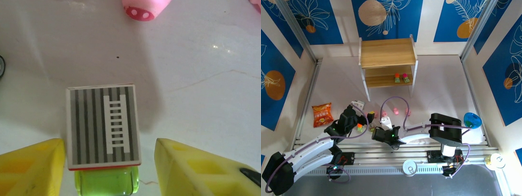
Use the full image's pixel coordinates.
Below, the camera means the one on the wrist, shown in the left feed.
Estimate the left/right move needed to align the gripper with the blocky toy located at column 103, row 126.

Roughly 0.3 centimetres to the left for the blocky toy located at column 103, row 126.

